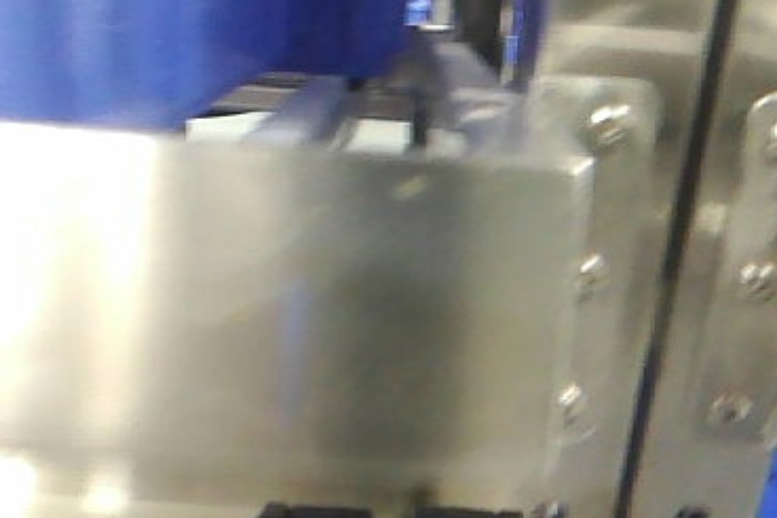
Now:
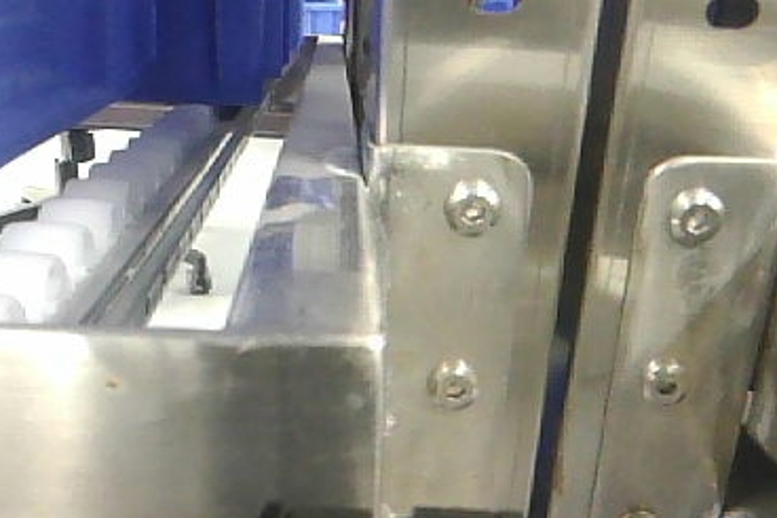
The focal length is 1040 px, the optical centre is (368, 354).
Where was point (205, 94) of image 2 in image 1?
[338, 64]
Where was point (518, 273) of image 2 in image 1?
[643, 186]
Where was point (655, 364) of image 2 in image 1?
[749, 268]
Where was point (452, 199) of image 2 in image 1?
[594, 121]
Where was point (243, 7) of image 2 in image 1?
out of view
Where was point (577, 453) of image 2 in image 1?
[680, 343]
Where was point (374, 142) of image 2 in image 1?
[531, 75]
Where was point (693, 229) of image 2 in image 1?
out of view
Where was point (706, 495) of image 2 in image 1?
out of view
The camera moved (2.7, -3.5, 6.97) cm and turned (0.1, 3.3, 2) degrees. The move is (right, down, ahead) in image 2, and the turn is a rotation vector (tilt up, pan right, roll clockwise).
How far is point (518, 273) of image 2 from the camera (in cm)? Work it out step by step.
Match in image 1: (643, 186)
Lens distortion: small
Without the rotation = (643, 186) rotated by (-0.1, -3.3, -2) degrees = (574, 182)
Disparity in y = 182 − 273 = -91 px
Pixels from centre = 182 − 354 = -172 px
Depth = (focal length × move down − pixels from centre × move ahead) ÷ disparity = (1040 × (-3.5) − (-172) × 6.97) ÷ (-91) = (-3640 − (-1198.84)) ÷ (-91) = -2441.16 ÷ (-91) = 26.8 cm
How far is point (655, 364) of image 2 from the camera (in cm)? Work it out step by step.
Match in image 1: (749, 268)
Lens distortion: small
Without the rotation = (749, 268) rotated by (-0.1, -3.3, -2) degrees = (679, 259)
Disparity in y = 259 − 364 = -105 px
Pixels from centre = 259 − 354 = -95 px
Depth = (focal length × move down − pixels from centre × move ahead) ÷ disparity = (1040 × (-3.5) − (-95) × 6.97) ÷ (-105) = (-3640 − (-662.15)) ÷ (-105) = -2977.85 ÷ (-105) = 28.4 cm
